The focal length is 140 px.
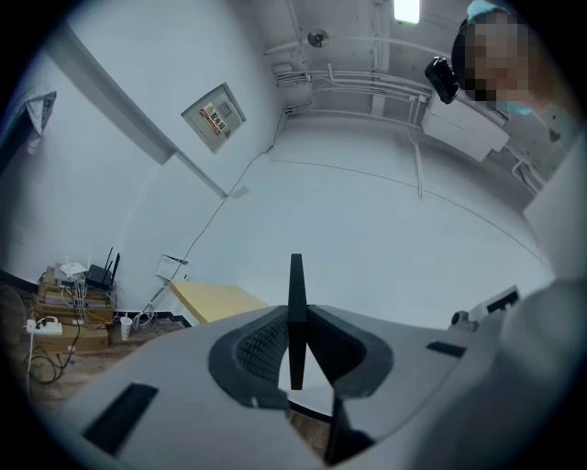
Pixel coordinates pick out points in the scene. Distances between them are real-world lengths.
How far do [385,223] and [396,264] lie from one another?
0.32 m

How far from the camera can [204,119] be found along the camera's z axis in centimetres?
83.6

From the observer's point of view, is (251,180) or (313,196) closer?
(313,196)

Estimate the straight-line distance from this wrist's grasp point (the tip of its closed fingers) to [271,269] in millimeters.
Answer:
995

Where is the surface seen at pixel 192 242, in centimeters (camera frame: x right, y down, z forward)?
(-98.9, 7.8, 115.0)

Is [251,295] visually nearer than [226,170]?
Yes

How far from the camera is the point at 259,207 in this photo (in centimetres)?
129.9

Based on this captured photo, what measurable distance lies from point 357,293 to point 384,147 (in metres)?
1.45

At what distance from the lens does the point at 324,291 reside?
35.79 inches

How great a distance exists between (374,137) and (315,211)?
115.1cm

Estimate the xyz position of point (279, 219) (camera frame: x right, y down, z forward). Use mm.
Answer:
(-139, -130, 1198)

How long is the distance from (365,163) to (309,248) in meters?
0.98

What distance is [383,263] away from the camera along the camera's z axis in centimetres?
86.7

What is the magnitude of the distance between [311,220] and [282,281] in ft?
1.74

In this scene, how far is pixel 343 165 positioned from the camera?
1.22 metres

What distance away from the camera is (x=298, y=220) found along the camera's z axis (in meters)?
1.15

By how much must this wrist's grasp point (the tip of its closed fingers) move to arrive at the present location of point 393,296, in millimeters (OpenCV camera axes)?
(653, 368, 665)

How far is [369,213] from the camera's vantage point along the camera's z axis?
40.08 inches

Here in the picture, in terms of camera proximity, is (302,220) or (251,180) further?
(251,180)

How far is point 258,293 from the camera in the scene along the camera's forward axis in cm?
101.4

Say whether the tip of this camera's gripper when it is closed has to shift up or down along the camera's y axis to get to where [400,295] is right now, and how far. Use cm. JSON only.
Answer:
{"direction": "down", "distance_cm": 35.8}

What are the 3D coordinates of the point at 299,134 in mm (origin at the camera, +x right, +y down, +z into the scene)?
(56, -1296, 1558)

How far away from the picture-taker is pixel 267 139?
4.996 ft

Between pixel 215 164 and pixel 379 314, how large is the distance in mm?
1762

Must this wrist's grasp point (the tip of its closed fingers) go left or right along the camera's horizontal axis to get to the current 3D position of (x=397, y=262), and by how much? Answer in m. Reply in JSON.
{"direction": "right", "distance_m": 0.719}
